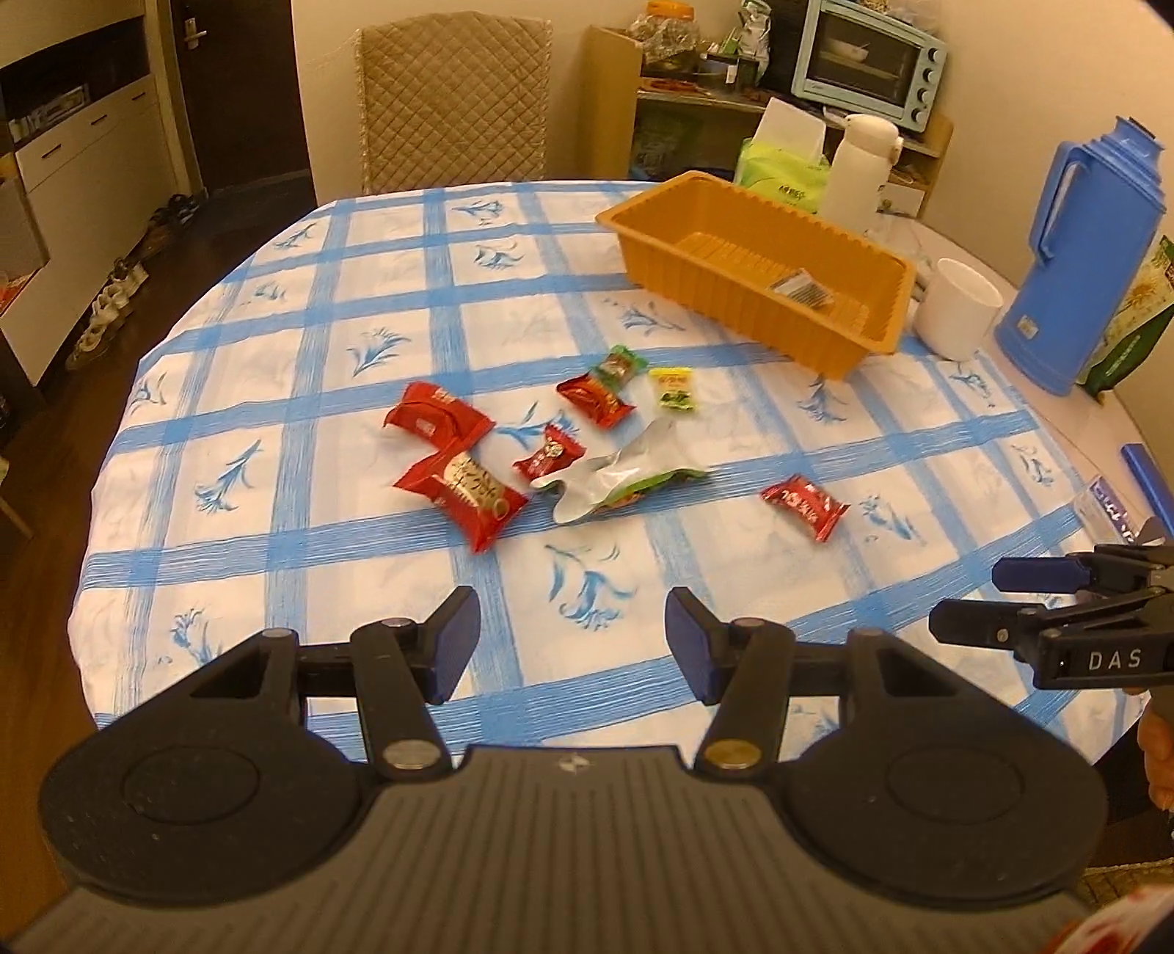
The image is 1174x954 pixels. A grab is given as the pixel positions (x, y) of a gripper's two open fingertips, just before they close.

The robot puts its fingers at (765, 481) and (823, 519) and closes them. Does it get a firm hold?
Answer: No

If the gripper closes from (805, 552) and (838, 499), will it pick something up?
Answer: Yes

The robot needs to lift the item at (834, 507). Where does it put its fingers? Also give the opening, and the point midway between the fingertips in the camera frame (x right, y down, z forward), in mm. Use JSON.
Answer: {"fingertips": [[768, 466], [856, 530]], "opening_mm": 75, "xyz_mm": [159, 22, 338]}

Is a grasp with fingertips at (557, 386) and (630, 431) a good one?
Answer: Yes

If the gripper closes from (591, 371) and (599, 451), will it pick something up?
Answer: No

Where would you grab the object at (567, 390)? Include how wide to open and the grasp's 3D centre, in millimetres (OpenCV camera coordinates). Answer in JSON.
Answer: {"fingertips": [[544, 390], [648, 418]], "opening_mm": 76, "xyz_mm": [16, -41, 377]}

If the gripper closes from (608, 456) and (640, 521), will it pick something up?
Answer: Yes

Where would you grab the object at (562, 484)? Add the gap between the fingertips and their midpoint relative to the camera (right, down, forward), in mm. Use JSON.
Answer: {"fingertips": [[536, 437], [648, 515]], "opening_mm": 89, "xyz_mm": [10, 7, 336]}

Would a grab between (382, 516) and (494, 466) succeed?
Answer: Yes

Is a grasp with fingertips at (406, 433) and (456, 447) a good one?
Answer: No

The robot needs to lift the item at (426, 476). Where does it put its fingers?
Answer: [[390, 511], [486, 443]]

